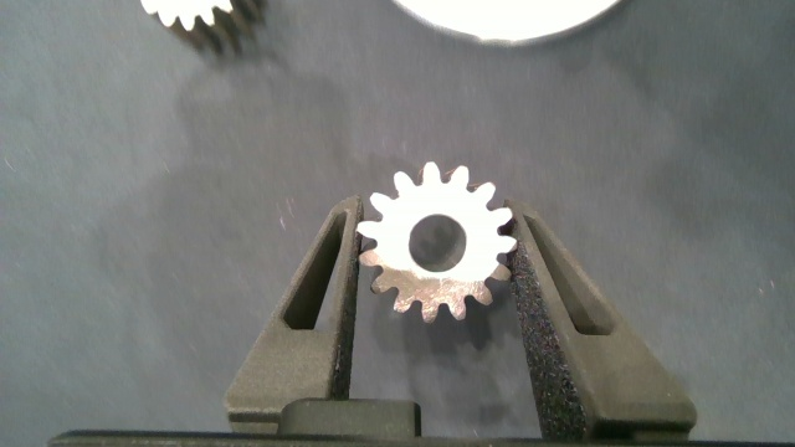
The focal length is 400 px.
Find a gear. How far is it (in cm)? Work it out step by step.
Location: (437, 198)
Endpoints: (427, 163), (444, 303)
Size in pixels = √((444 - 427)² + (303 - 163)²) = 141 px
Real size ≈ 3.7 cm
Depth = focal length · real size / size in pixels = 400 · 3.7 / 141 = 10.5 cm
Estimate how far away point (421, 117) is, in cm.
16.6
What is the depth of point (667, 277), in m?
0.162
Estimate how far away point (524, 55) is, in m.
0.167
